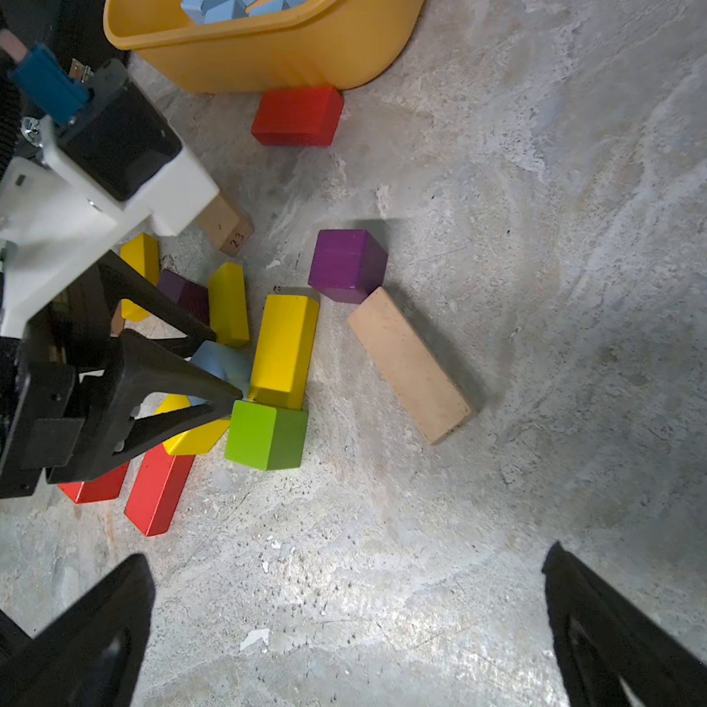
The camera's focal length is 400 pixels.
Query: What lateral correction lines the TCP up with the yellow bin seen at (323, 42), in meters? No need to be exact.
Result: Close to 0.01 meters to the left.
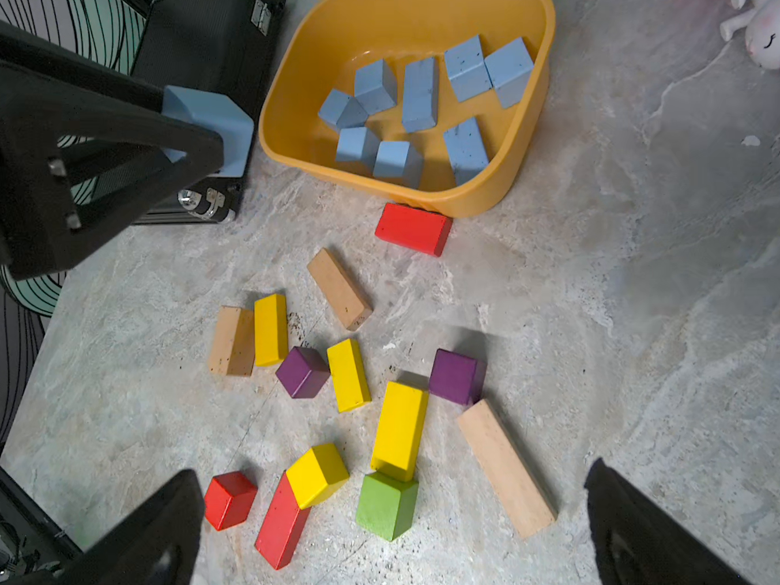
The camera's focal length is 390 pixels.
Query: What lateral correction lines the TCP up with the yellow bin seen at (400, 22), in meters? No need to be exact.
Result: Close to 0.01 meters to the right.
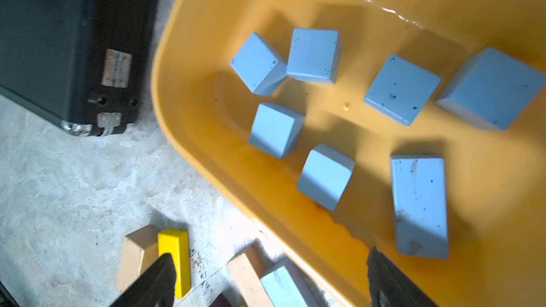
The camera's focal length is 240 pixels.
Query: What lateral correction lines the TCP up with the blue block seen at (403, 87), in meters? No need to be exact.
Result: Close to 0.08 meters to the right.
